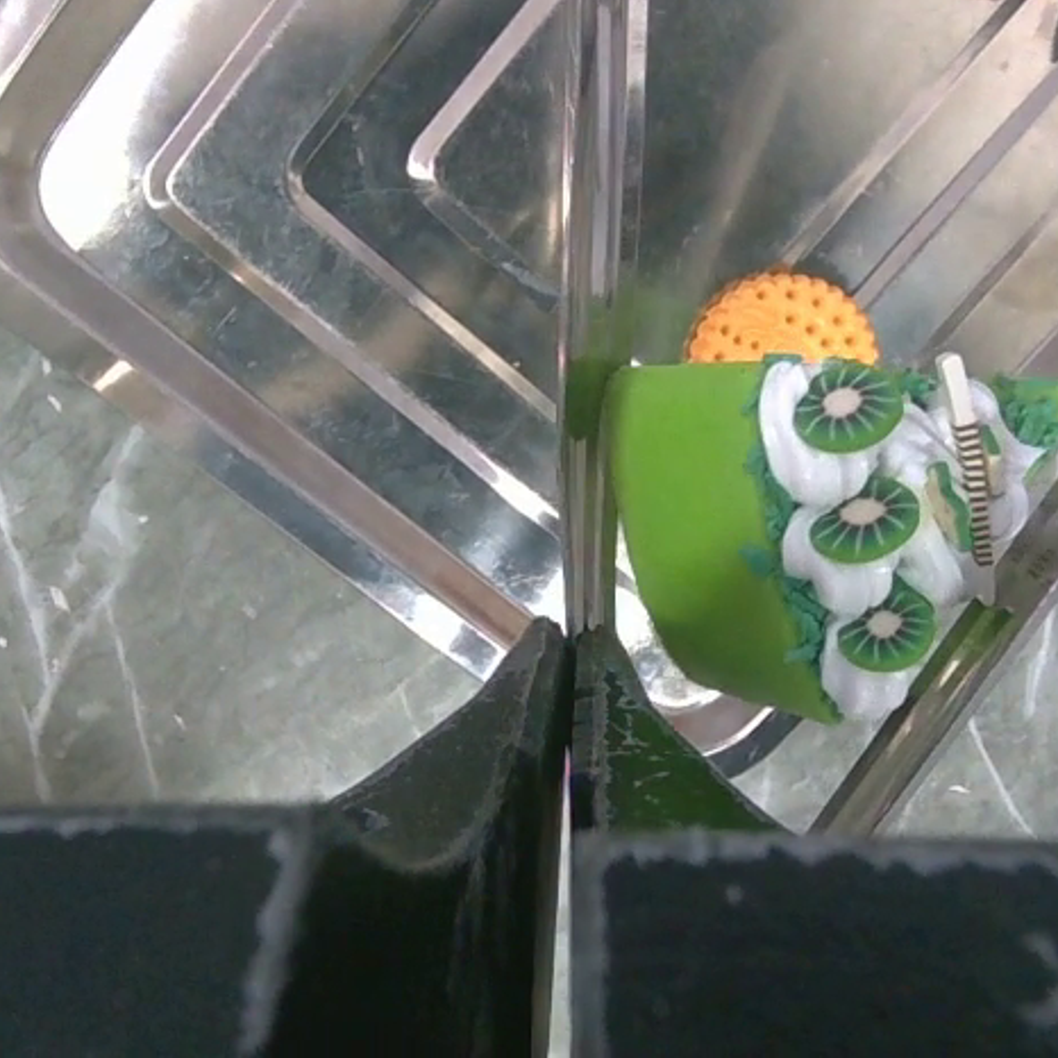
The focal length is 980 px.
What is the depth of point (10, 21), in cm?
22.0
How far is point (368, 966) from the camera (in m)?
0.041
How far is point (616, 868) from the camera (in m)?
0.033
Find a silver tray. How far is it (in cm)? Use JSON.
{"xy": [269, 166], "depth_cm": 23.5}
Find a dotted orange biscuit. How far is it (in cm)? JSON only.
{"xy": [777, 314], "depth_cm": 24.4}
